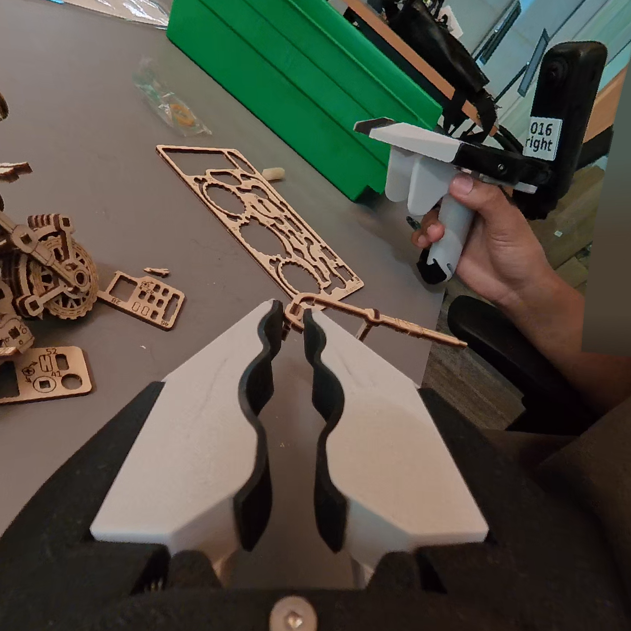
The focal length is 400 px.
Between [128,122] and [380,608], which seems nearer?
[380,608]

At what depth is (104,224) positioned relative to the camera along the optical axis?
0.717ft

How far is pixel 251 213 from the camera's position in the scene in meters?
0.311

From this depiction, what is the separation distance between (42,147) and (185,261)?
0.100 m

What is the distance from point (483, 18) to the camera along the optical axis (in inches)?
212.21

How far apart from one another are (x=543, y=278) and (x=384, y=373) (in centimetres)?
31.9

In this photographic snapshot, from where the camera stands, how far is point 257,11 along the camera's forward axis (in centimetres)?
39.7

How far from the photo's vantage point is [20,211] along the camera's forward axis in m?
0.193

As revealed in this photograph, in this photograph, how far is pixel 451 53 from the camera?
1.436 meters

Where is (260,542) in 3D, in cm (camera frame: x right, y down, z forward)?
(-2.3, 9.2, 15.4)

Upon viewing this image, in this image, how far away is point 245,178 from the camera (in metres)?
0.347

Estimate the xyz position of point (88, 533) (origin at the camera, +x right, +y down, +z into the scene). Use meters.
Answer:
(-0.036, 0.035, 0.060)

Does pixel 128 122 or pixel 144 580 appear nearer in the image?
pixel 144 580

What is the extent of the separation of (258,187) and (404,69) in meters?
1.460

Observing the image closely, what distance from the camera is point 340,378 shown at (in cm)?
9.8

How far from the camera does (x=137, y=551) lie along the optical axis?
0.058m

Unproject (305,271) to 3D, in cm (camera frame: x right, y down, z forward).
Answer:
(-0.8, -3.0, 30.7)

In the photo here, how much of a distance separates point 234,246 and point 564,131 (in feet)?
0.913

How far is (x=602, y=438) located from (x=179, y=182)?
0.317 m
